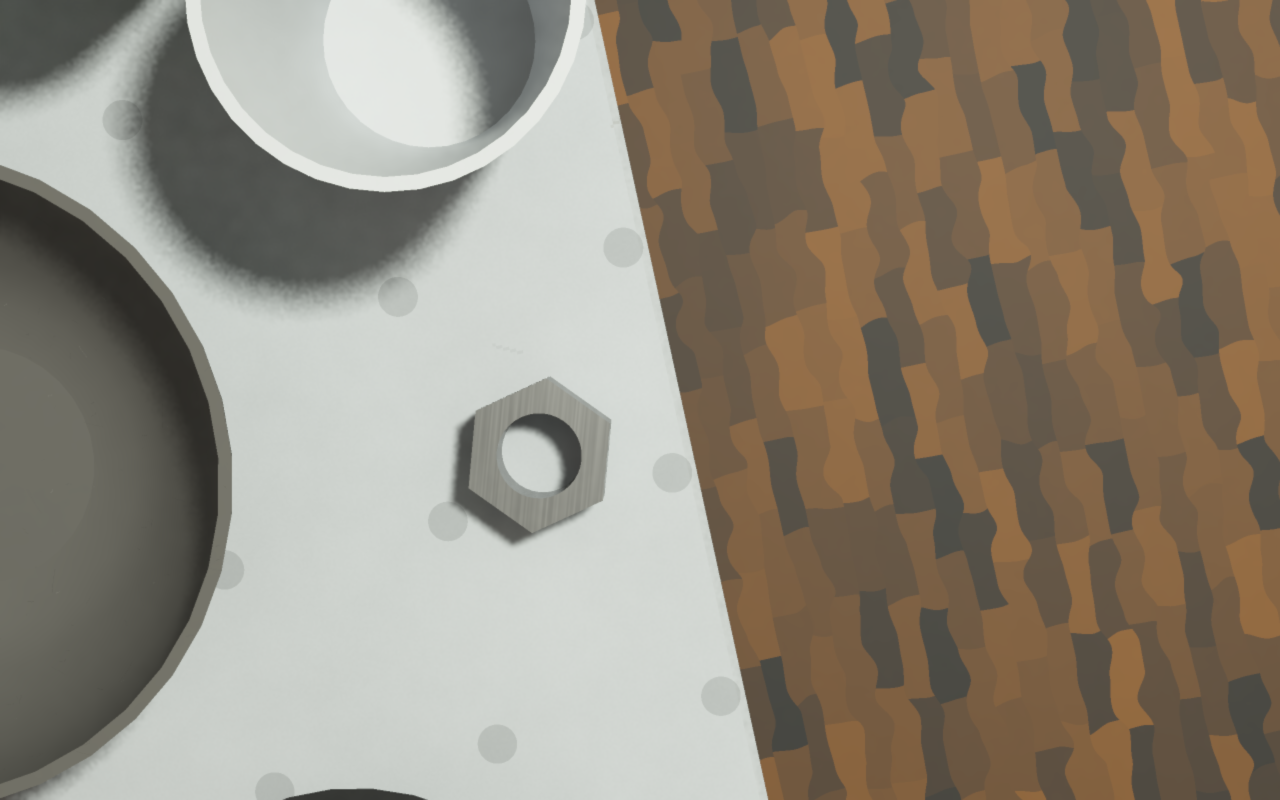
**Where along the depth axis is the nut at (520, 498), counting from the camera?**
49.6 cm.

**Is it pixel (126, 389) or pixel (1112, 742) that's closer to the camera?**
Pixel (126, 389).

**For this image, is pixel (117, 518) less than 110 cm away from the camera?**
Yes.

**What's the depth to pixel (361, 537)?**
51.4 cm.

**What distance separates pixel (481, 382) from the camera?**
51.2 cm.

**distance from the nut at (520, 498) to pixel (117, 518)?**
10.0 cm.

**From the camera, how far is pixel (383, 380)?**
51.2 cm.

